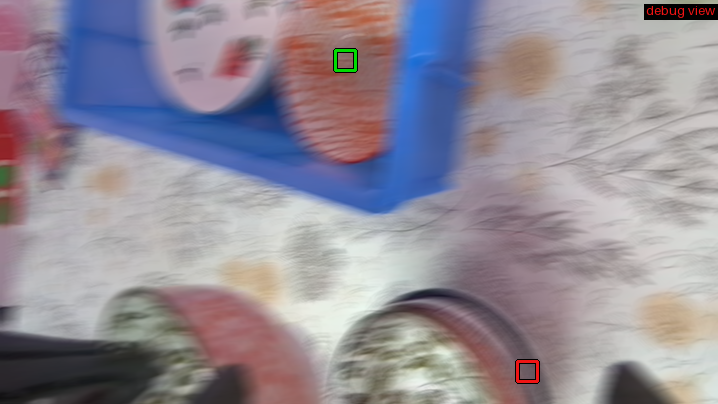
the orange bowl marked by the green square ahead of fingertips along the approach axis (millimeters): 259
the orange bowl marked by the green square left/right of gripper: left
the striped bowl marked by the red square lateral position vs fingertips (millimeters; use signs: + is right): +54
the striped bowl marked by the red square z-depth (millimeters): 230
